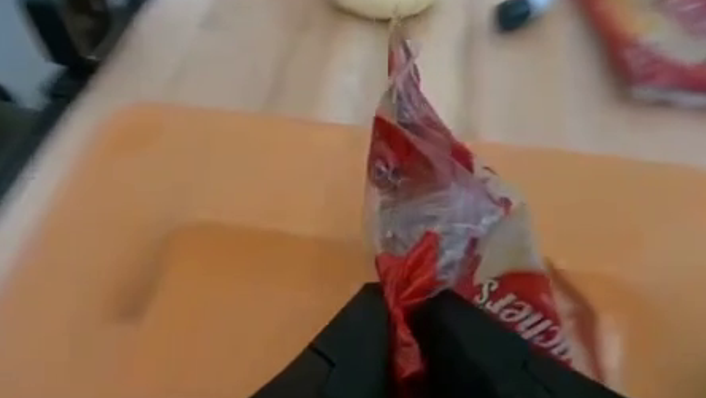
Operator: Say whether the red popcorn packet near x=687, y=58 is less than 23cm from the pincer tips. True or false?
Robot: false
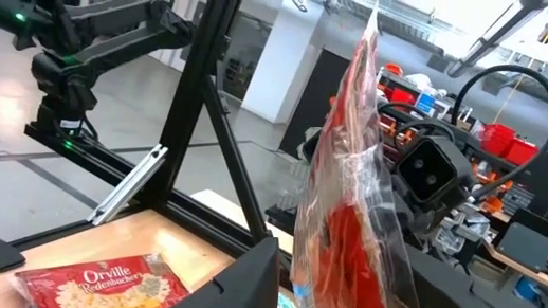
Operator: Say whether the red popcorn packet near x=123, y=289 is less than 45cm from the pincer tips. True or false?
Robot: true
